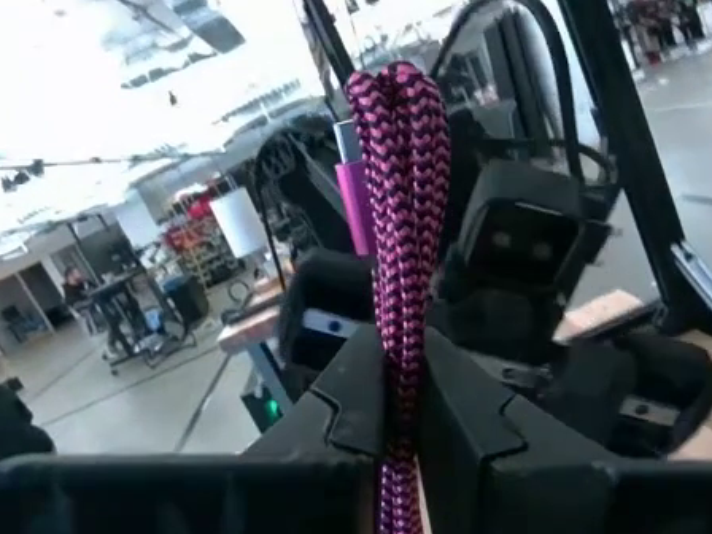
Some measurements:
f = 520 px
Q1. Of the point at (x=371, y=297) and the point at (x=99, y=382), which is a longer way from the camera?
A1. the point at (x=99, y=382)

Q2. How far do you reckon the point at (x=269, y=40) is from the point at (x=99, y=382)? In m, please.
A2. 3.64 metres

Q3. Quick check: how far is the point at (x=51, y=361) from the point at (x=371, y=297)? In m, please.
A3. 5.95 metres

